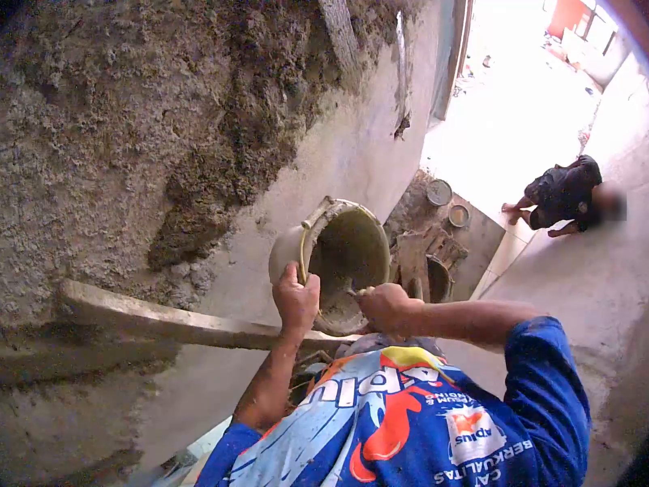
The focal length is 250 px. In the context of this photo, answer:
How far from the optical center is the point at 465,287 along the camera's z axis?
1.902 meters

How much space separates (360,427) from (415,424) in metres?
0.056

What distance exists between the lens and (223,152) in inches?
15.95

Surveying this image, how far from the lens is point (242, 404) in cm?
34.1

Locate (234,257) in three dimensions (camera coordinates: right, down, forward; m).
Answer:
(-0.223, 0.033, 0.591)

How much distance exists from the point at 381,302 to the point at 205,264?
1.245 feet

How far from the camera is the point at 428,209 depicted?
6.838ft

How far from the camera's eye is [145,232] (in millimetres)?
349

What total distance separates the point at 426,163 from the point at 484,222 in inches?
30.00

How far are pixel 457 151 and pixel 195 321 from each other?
2.137 metres

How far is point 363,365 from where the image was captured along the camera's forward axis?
0.369 metres

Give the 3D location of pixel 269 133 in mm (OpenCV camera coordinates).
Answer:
(-107, -222, 457)

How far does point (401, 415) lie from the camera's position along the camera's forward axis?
0.664 feet

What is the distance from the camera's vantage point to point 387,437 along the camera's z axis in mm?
174

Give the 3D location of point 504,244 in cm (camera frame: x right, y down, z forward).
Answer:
(161.3, -1.5, 180.5)

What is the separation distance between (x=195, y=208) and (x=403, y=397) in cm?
44.7

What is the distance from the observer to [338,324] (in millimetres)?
527
